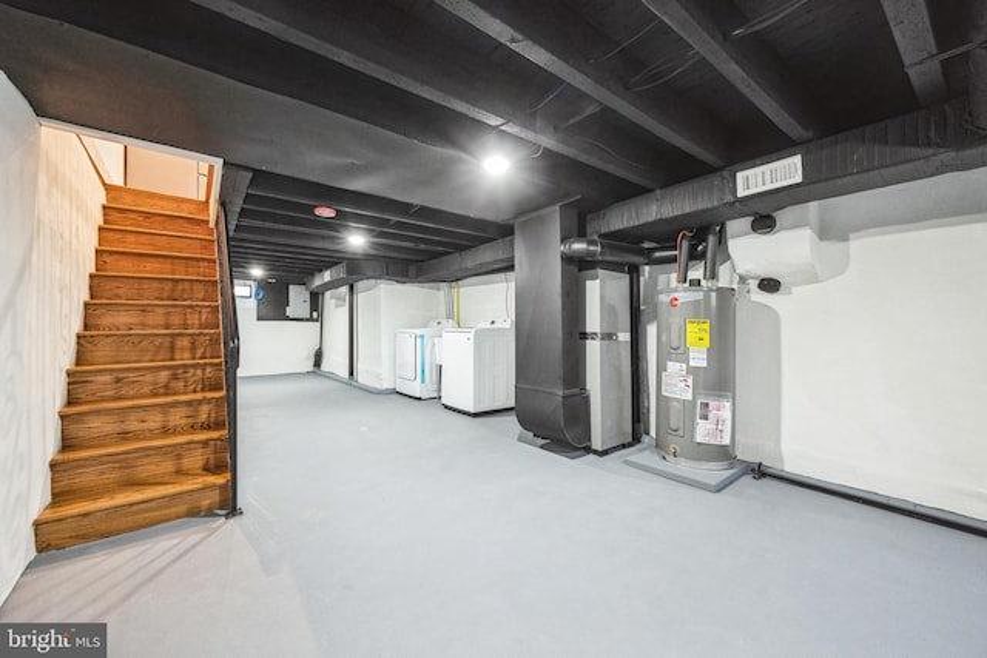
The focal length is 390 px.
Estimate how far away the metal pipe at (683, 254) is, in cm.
285.0
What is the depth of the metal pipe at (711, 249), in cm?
272.9
